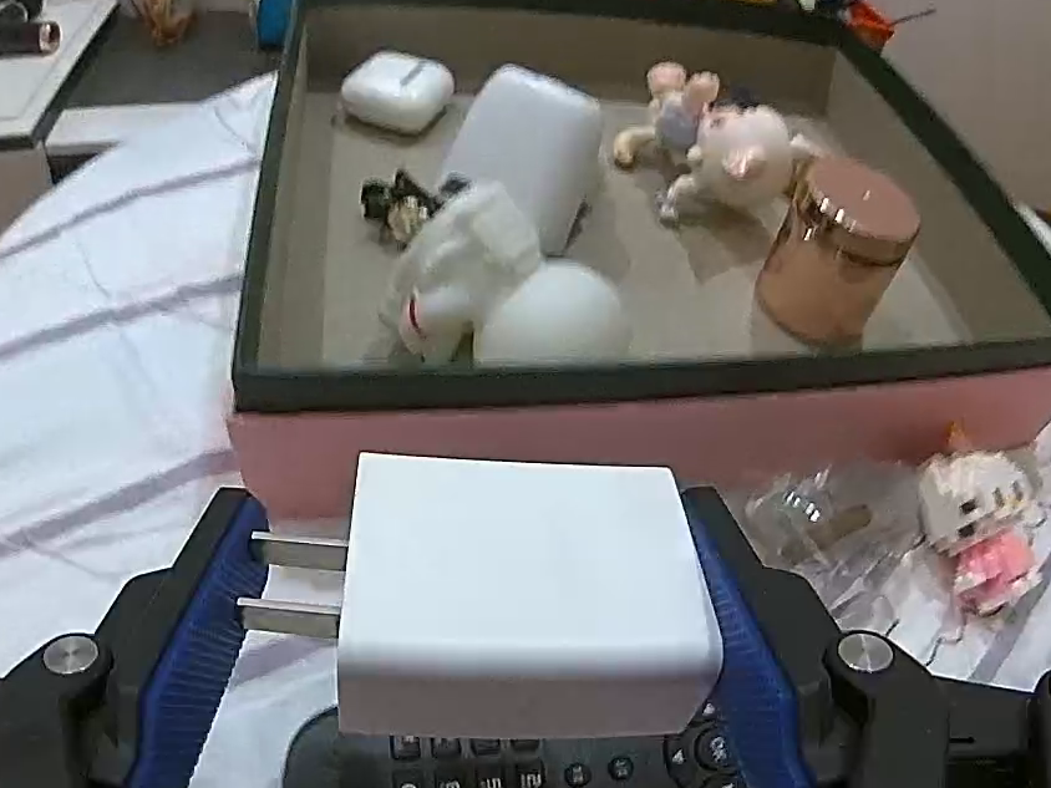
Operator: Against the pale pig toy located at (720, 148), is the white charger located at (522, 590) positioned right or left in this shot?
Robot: left
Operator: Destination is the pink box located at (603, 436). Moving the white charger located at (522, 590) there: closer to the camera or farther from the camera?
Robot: farther
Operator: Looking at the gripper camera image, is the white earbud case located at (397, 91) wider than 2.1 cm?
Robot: yes
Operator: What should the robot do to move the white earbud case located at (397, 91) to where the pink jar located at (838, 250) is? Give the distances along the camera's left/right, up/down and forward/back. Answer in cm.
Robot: 14.9 cm to the right / 7.1 cm down / 8.4 cm back
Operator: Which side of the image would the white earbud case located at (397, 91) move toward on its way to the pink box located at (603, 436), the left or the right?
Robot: right
